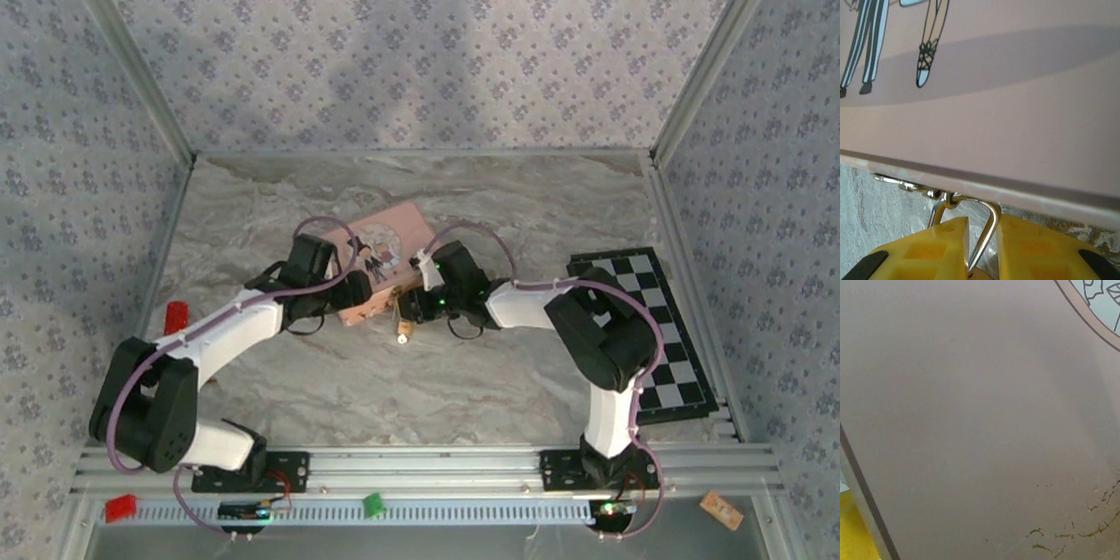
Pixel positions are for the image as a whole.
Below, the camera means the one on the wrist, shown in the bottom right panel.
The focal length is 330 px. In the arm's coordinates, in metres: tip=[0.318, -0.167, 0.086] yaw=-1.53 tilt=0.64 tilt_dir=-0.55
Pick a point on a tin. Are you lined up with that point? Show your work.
Tin: at (988, 389)
Where the gripper would land if lowered straight down: (1013, 503)
Offset right in the image ≈ -0.012 m
Offset up in the image ≈ 0.032 m
Image right, in the arm's axes = (cos(yaw), sin(yaw)) = (cos(-1.53), sin(-1.53)) = (0.041, -0.999)
Image up, in the arm's axes = (-sin(yaw), cos(yaw)) = (0.999, 0.041)
Move = offset right × image right + offset up × image up = -0.012 × (0.041, -0.999) + 0.032 × (0.999, 0.041) = (0.031, 0.013) m
New position = tip + move = (0.318, -0.167) + (0.031, 0.013) = (0.349, -0.154) m
Distance to move = √(0.031² + 0.013²) = 0.034 m
Lined up (within 0.02 m)? 0.034 ≥ 0.02, so no
